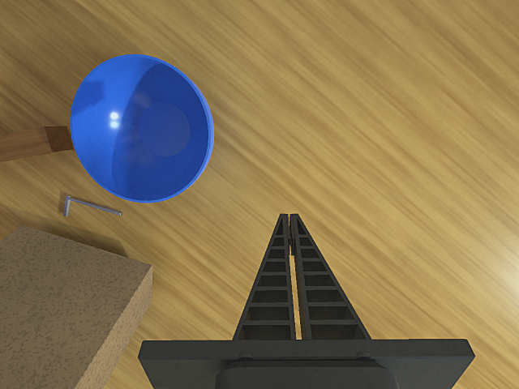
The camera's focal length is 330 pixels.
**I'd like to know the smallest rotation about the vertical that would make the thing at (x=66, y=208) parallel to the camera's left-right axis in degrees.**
16

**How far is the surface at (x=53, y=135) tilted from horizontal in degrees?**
90

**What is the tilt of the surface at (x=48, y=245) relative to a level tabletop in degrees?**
68

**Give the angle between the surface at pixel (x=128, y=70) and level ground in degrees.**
68

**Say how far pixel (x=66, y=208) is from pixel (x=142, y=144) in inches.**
3

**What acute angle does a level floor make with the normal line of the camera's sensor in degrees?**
76

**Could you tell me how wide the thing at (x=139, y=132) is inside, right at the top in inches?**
3

